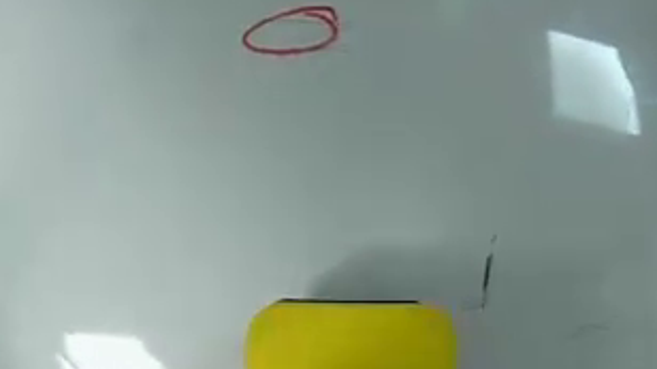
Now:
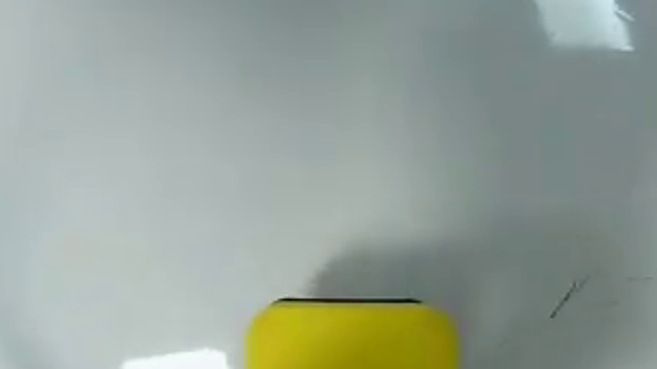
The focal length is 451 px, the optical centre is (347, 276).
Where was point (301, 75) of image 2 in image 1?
[13, 197]
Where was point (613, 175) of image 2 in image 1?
hidden
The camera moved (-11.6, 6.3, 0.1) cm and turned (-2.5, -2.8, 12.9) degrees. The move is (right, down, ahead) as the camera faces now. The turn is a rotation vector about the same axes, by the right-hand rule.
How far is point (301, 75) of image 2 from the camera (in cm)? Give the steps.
Match in image 1: (13, 197)
Lens distortion: too large to triangulate
Estimated depth ≈ 14.7 cm
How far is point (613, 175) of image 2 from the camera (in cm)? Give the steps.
Match in image 1: hidden, so can't triangulate
Estimated depth ≈ 14.6 cm
